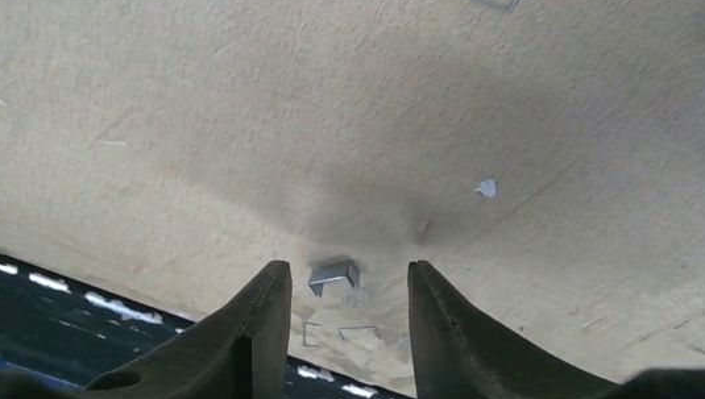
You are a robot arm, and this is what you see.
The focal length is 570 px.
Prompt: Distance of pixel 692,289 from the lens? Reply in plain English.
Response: In this image, the depth of pixel 692,289 is roughly 15.8 cm.

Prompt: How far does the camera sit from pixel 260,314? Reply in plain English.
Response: Measured from the camera, pixel 260,314 is 10.4 cm away.

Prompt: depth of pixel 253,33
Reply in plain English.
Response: Pixel 253,33 is at a depth of 12.5 cm.

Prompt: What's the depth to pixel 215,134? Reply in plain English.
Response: Pixel 215,134 is at a depth of 14.3 cm.

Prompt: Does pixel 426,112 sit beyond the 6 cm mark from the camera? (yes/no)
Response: Yes.

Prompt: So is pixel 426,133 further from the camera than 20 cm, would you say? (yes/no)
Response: No.

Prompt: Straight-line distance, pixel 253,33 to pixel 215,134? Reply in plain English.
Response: The distance from pixel 253,33 to pixel 215,134 is 3.0 cm.

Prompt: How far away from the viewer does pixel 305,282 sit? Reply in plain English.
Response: From the lens, pixel 305,282 is about 17.6 cm away.

